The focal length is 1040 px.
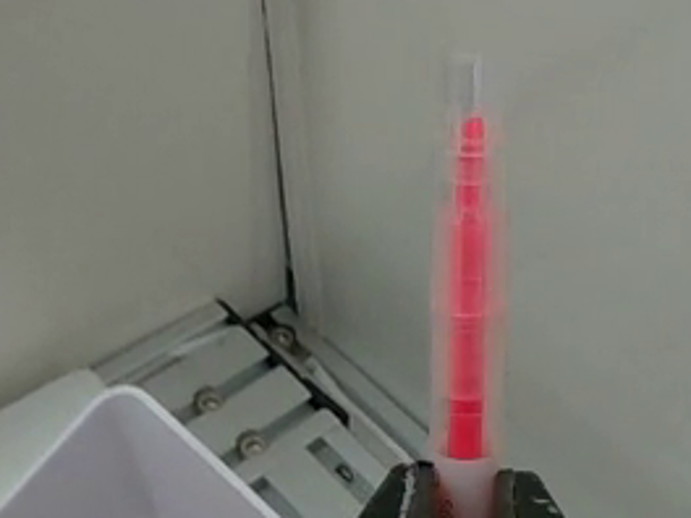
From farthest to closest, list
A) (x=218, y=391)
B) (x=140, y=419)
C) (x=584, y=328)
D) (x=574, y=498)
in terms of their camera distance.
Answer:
(x=218, y=391), (x=574, y=498), (x=584, y=328), (x=140, y=419)

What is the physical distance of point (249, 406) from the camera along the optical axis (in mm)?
442

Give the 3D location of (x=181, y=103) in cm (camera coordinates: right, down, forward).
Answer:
(-6.0, -5.8, 40.4)

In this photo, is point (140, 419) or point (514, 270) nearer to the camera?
point (140, 419)

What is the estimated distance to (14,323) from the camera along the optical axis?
410 millimetres

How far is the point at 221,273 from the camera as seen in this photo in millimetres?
479

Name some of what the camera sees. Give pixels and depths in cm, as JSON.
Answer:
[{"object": "white organiser box", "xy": [119, 514], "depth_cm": 28.0}, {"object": "thin red pen", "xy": [467, 249], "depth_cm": 13.7}]

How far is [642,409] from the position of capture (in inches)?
13.70

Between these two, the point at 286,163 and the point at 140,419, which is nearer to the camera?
the point at 140,419

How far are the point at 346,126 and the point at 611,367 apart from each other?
140 mm

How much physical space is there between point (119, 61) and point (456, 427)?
0.863 feet

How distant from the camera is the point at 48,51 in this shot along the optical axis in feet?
1.147

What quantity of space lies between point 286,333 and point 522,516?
395 mm

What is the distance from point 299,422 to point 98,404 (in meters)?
0.189

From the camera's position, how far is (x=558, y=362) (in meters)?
0.373

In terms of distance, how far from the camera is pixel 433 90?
36.1 centimetres

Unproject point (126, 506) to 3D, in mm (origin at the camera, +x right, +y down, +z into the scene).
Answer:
(-58, 67, 281)

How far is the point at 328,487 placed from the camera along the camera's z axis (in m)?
0.415
